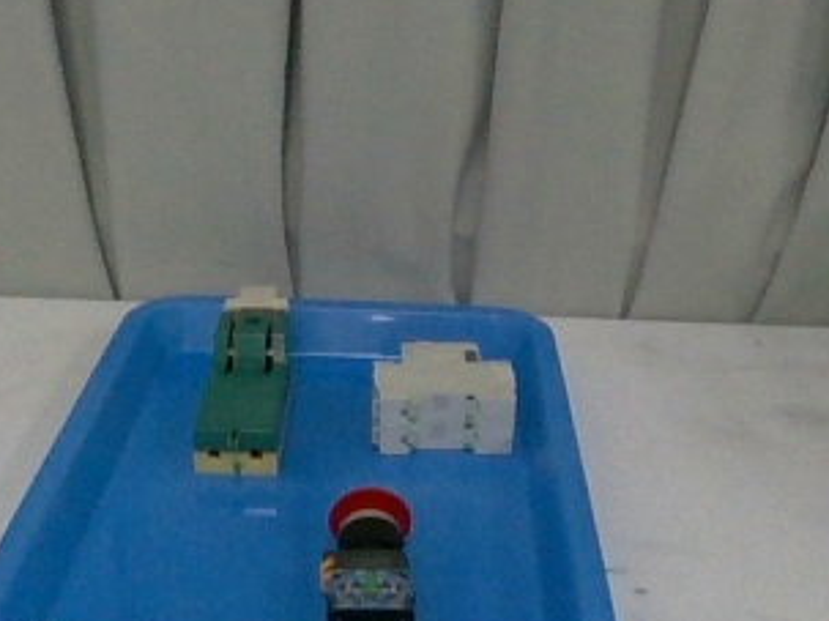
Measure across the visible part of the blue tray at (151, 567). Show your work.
True size: about 26.1 cm
Opposite edges: (36, 479), (591, 512)
Apparent size = sqrt((591 - 36)^2 + (512 - 479)^2) = 556 px
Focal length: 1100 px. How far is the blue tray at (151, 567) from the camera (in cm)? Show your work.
Distance from the camera = focal length * true size / apparent size = 1100 * 26.1 / 556 = 51.6 cm
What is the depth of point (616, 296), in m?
0.729
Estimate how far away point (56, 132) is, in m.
0.662
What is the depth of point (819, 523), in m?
0.556
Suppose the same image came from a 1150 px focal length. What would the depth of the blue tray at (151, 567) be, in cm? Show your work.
Distance from the camera = focal length * true size / apparent size = 1150 * 26.1 / 556 = 54.0 cm
